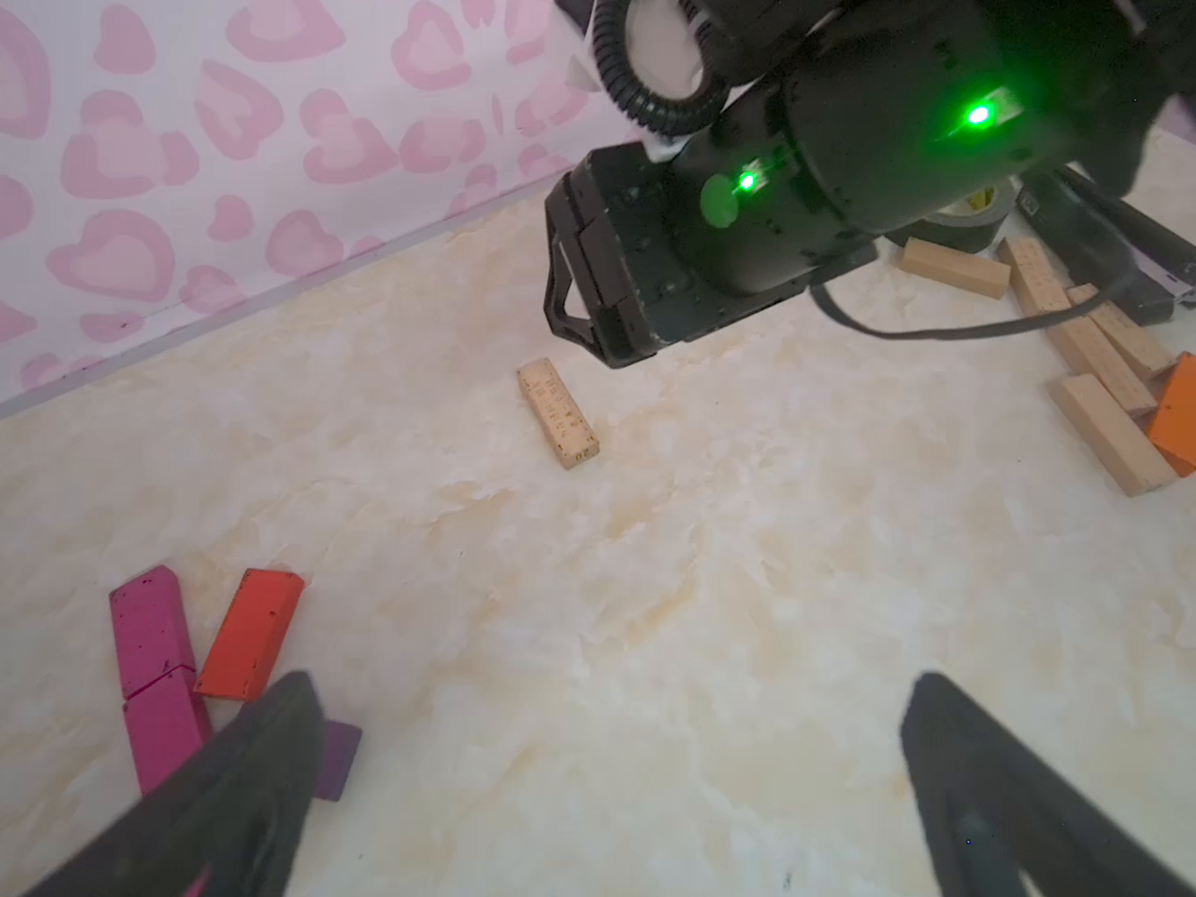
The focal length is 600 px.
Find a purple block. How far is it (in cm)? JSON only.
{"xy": [148, 616], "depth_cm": 32.7}
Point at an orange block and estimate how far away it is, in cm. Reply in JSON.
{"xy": [262, 608], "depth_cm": 32.9}
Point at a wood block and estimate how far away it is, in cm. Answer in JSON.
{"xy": [1105, 425], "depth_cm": 37.7}
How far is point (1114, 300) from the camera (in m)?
0.43
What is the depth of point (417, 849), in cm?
27.6
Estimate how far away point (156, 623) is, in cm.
32.5
